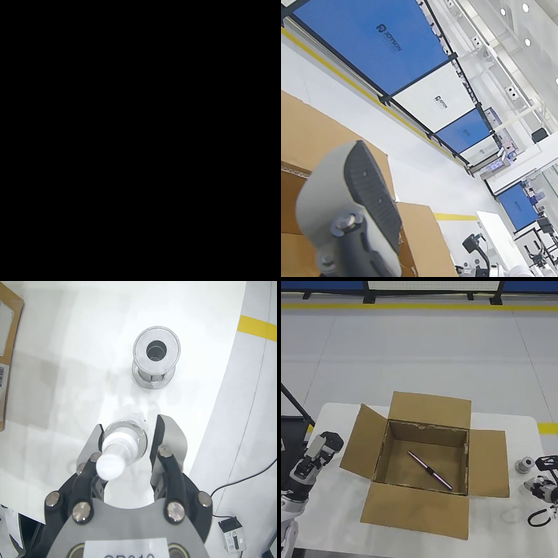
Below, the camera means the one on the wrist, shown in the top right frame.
Estimate the camera's range to the point at column 475, row 186.
5.33 m
Between the point at column 433, row 253 and the point at column 501, row 88, how much farther out is the latter?
6.69 m
Depth of the point at column 385, row 21 from the viewer?
2.54 m
The point at column 394, row 67 or the point at column 282, row 148, which one's closer?
the point at column 282, row 148
From this vantage point, how far off is the point at column 517, row 160?
5.96 m
Calculate the distance from the point at column 385, row 21 to the point at column 475, row 186.
3.86 m
What is the distance between the point at column 517, row 160 and the point at column 501, row 88, measured point to point?
2.47 m
